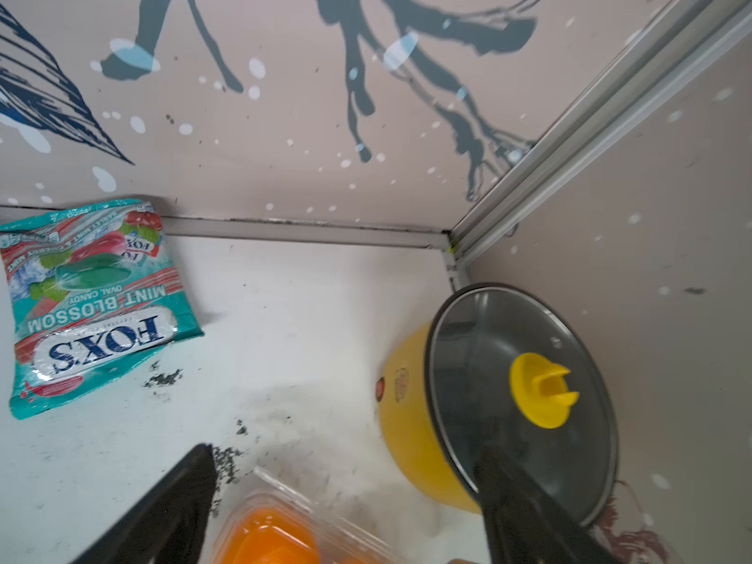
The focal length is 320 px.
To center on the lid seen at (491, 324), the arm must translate right.
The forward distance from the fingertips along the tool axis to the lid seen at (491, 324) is 15 centimeters.
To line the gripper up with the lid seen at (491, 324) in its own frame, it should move 12 centimeters to the right and 6 centimeters down.
